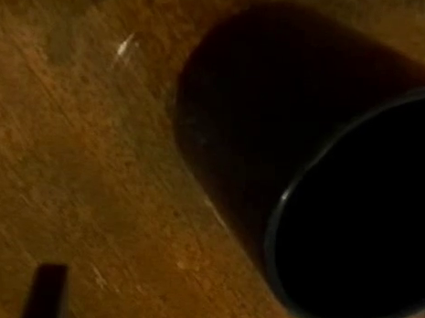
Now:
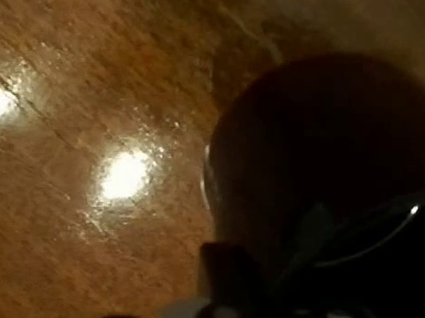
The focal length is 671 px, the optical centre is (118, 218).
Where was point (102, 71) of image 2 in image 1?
out of view
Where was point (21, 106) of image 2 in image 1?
out of view
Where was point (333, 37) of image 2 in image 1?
out of view
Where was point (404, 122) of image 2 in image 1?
moved
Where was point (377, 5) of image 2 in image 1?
out of view
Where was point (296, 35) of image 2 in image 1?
out of view
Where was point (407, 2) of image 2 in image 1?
out of view
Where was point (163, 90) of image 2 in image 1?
out of view
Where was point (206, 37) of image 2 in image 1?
out of view
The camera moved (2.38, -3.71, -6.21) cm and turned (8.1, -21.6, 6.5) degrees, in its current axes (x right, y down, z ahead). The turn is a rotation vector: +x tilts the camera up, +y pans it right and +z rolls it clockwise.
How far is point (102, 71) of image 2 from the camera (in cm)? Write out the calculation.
Same point in image 1: out of view, so can't triangulate
Depth by eye ≈ 27.9 cm
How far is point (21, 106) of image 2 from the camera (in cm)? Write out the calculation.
Same point in image 1: out of view, so can't triangulate
Depth by eye ≈ 28.6 cm
